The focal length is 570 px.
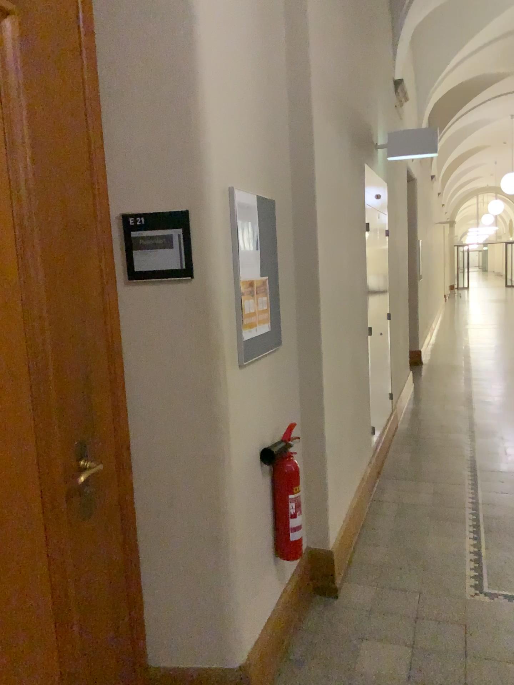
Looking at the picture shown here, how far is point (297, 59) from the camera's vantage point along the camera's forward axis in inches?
96.3

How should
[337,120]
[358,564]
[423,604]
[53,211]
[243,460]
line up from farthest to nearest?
[337,120] → [358,564] → [423,604] → [243,460] → [53,211]

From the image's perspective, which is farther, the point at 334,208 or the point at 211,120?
the point at 334,208

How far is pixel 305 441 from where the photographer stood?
260 centimetres

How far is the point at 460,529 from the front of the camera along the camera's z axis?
3.20 metres

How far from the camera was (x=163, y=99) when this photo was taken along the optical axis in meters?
1.71

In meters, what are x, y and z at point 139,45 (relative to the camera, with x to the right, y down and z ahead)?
(-0.35, -0.87, 1.70)

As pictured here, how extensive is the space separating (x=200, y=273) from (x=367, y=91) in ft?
8.85

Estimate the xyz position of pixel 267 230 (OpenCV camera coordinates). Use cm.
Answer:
(5, -41, 222)

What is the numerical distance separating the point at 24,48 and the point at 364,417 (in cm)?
291

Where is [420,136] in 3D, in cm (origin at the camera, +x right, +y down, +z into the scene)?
(123, -149, 426)

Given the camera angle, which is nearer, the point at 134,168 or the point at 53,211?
the point at 53,211

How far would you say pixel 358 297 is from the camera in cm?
346

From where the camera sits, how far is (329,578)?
2.72 m

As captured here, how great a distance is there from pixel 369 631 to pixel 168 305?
1.65 metres

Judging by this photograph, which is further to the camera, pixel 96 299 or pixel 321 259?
pixel 321 259

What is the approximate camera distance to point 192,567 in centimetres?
190

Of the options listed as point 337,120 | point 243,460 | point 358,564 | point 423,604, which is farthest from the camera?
point 337,120

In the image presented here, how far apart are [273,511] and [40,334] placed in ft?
3.93

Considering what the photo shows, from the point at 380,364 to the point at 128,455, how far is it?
10.2 ft

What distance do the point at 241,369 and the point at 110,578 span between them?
0.80 m

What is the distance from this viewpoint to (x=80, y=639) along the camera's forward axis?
5.25 feet

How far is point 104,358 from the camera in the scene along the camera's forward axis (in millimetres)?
1776
